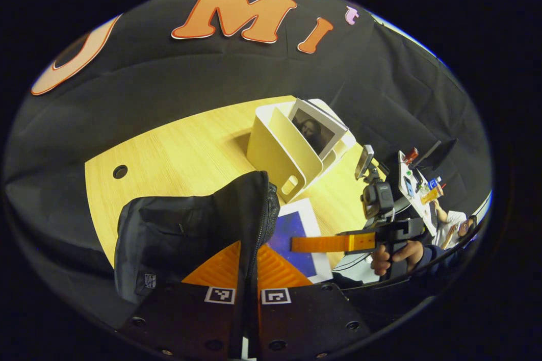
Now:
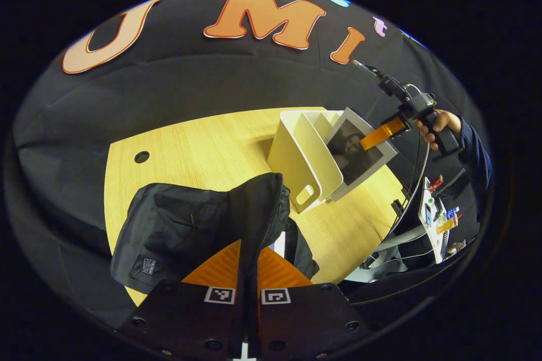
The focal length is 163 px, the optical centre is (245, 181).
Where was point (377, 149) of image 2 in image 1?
moved
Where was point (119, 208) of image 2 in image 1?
[109, 228]
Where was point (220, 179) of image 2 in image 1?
[204, 183]
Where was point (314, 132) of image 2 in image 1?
[289, 124]
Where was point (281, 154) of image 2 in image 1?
[260, 149]
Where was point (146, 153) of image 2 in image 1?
[124, 167]
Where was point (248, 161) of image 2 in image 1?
[227, 160]
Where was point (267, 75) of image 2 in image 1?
[235, 71]
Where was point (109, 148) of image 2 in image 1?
[84, 167]
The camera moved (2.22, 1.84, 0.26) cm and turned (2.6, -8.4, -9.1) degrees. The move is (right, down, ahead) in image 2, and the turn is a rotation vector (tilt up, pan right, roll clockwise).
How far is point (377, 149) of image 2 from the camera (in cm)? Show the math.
In image 1: it moved, so can't triangulate
Depth by eye ≈ 26.4 cm
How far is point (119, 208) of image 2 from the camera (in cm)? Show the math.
In image 1: (109, 228)
Lens distortion: too large to triangulate
Depth by eye ≈ 38.0 cm
